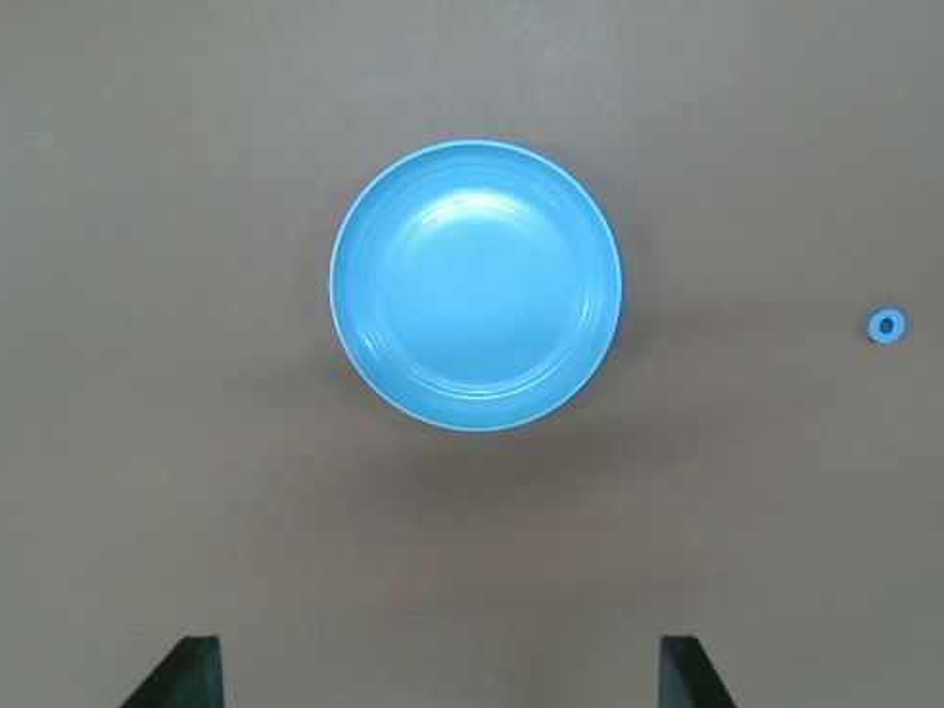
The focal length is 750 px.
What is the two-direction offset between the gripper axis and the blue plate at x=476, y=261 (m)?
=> right by 0.001 m, then up by 0.106 m
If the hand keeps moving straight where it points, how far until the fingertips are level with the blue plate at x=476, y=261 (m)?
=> 0.360 m
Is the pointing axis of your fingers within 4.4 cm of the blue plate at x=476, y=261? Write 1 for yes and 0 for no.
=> 0
